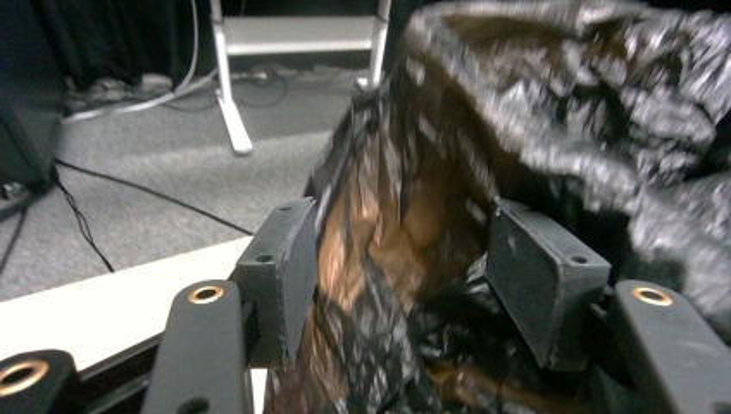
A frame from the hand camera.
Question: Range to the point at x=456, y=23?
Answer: It's roughly 0.109 meters from the lens.

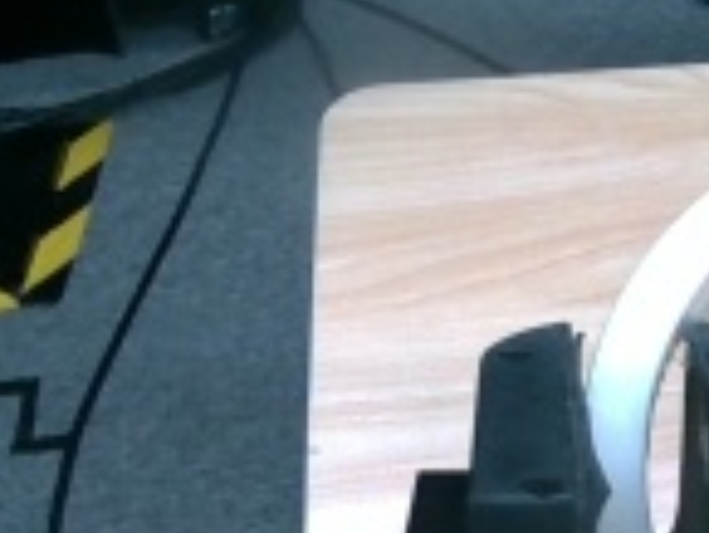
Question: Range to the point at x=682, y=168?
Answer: It's roughly 0.410 meters from the lens.

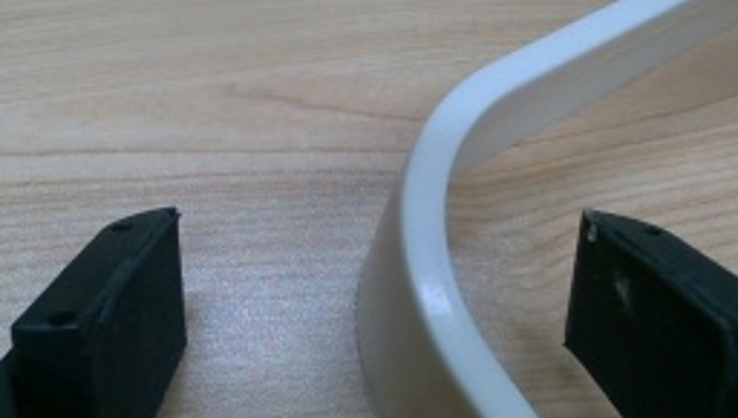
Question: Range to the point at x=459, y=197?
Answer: It's roughly 0.126 meters from the lens.

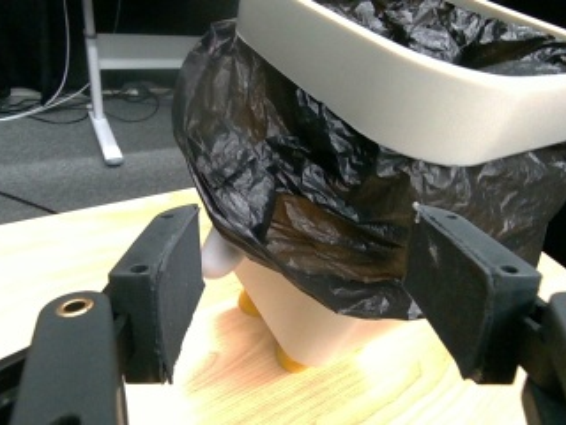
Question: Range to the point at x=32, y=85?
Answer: It's roughly 1.745 meters from the lens.

